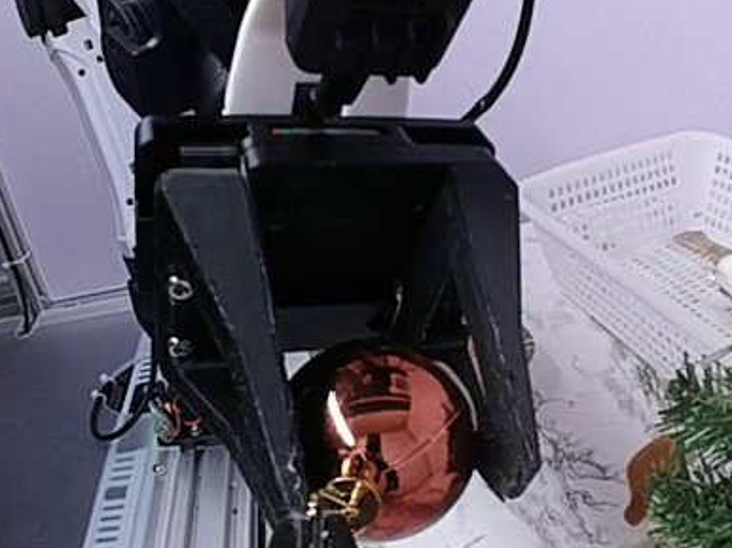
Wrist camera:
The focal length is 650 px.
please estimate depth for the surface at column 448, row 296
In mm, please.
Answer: 174 millimetres
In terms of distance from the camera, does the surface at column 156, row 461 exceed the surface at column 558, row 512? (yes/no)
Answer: Yes
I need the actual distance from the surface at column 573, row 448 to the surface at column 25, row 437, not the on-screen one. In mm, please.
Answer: 475 millimetres
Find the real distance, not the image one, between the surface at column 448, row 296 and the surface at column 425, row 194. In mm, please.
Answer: 28 millimetres
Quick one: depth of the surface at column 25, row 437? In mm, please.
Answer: 544 millimetres
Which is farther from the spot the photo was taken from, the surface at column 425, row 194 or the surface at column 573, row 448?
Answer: The surface at column 573, row 448
